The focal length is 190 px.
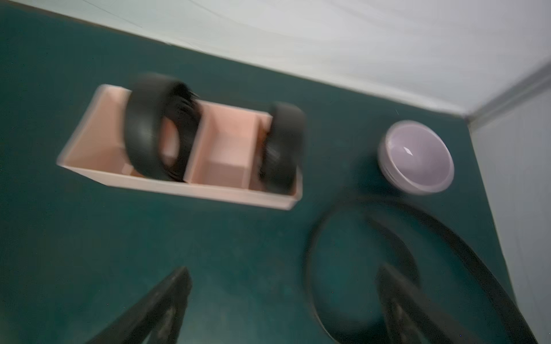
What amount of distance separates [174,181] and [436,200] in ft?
1.534

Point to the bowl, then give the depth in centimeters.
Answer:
[417,158], 37.3 centimeters

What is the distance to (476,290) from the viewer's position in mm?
328

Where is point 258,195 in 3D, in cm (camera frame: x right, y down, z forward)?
(-2.5, 3.3, 26.9)

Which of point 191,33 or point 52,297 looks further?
point 191,33

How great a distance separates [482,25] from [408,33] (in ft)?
0.350

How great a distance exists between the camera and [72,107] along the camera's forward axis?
0.343 meters

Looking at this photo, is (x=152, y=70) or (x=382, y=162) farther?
(x=152, y=70)

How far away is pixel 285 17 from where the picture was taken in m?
0.360

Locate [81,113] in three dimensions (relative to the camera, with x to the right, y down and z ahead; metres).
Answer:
(-0.347, -0.094, 0.341)

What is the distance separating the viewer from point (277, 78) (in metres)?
0.442

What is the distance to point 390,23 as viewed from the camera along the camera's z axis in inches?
13.31

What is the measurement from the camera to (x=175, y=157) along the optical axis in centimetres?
26.7

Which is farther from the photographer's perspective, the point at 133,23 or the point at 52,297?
the point at 133,23

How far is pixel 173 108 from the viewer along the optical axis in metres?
0.231

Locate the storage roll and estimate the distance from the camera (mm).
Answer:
(142, 132), 197 mm

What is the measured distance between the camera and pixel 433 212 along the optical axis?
371 mm

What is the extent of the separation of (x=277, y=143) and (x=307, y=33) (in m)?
0.276

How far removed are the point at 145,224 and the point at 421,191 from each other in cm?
44.0
